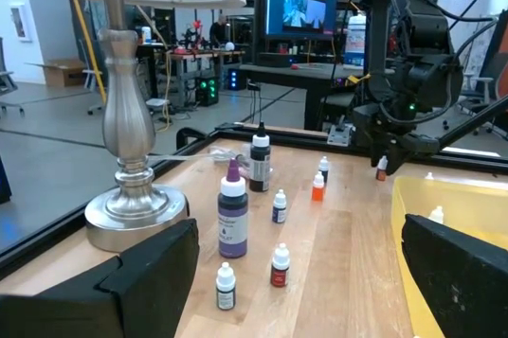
Is the small bottle at (226, 277) in the direction the gripper goes when it moves right in the camera image? no
Trimming the image upward from its lower edge, which of the small bottle at (226, 277) or the purple bottle at (232, 196) is the last to be trimmed off? the purple bottle
